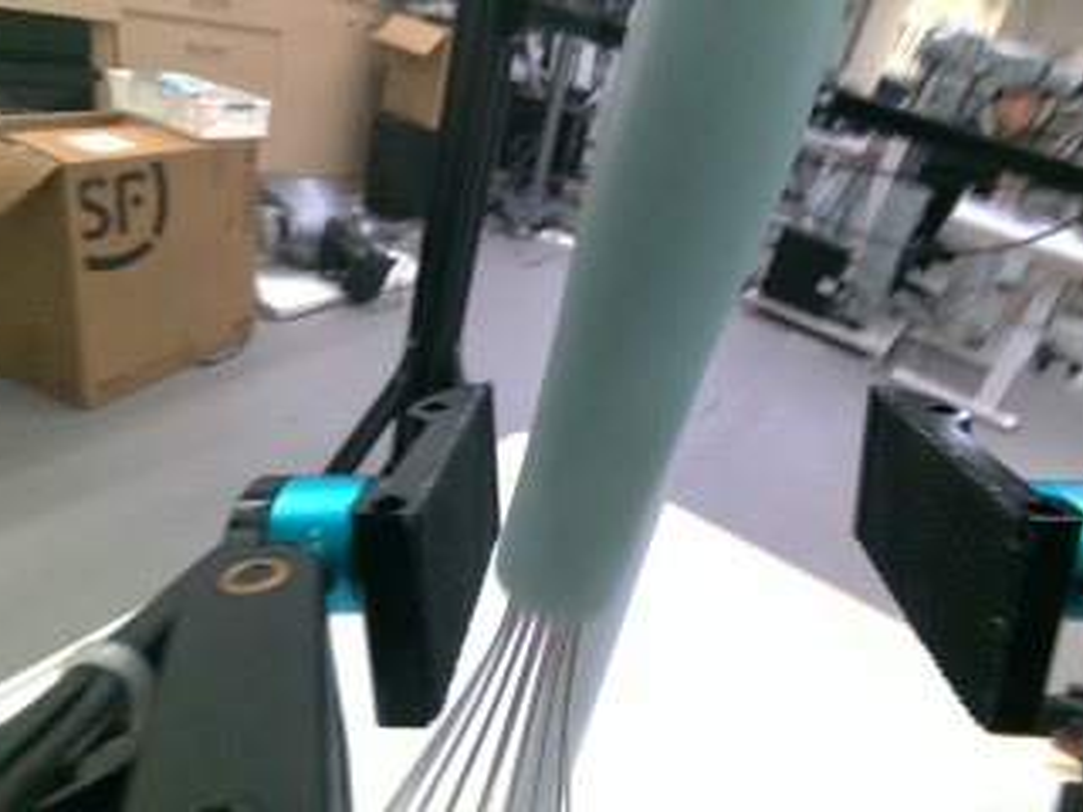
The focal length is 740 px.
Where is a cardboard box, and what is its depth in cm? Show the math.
Location: (96, 238)
Edge pixels: (69, 123), (106, 401)
Span in pixels = √((106 − 69)² + (401 − 123)²) = 280 px
Real span ≈ 57.0 cm
Distance = focal length × real span / span in pixels = 740 × 57.0 / 280 = 150.6 cm
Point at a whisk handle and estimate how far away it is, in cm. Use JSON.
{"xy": [661, 306], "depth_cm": 12.0}
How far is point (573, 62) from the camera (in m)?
3.406
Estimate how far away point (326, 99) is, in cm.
285.5
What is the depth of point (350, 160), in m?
3.082
